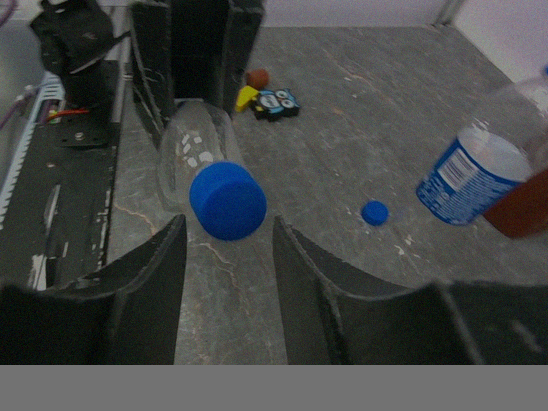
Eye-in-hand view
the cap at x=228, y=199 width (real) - 2.8cm
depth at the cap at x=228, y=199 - 13.3cm
